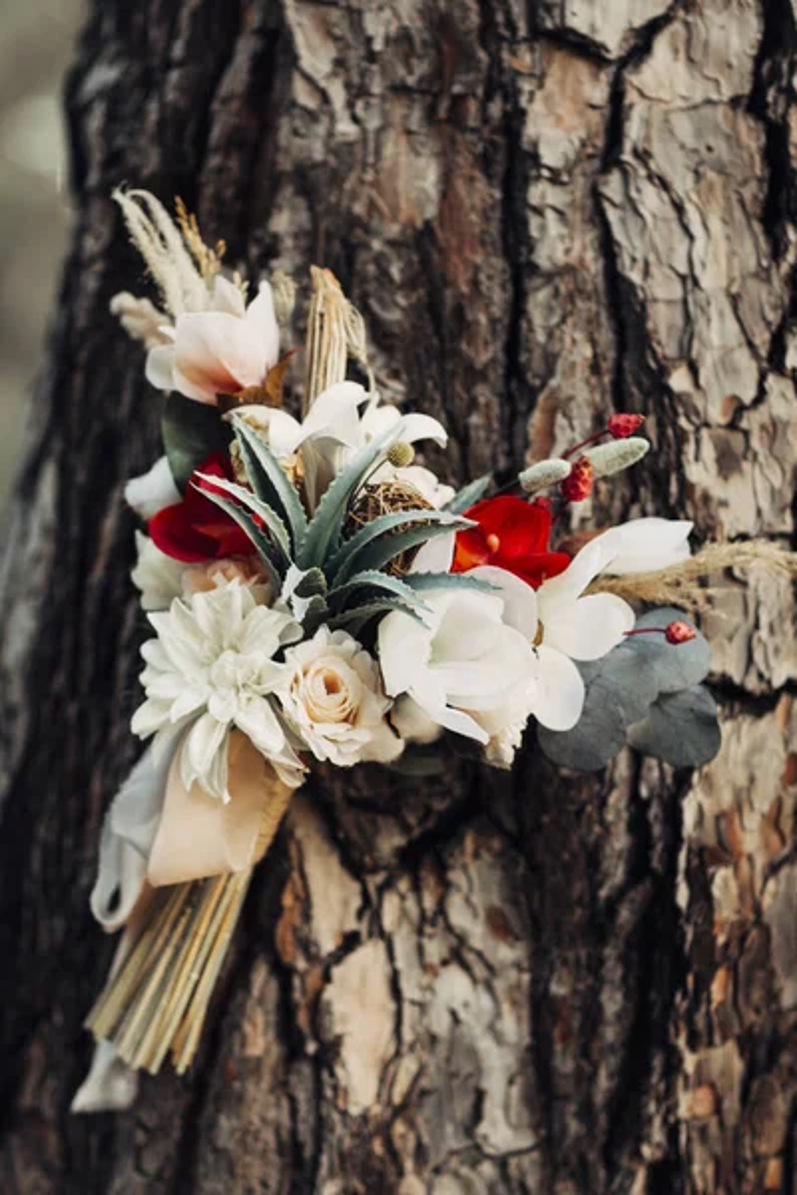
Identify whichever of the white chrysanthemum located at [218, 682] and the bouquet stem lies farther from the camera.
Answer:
bouquet stem
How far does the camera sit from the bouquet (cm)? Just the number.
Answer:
65.2
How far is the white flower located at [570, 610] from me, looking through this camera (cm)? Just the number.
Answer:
64.7
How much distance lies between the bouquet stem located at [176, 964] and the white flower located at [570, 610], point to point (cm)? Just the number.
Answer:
23.1
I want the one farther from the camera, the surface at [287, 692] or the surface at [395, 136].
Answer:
surface at [395, 136]
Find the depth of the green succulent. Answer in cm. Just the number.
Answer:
63.7
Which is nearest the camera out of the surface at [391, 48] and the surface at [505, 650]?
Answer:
surface at [505, 650]
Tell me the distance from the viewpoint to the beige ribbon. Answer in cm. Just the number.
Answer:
66.7
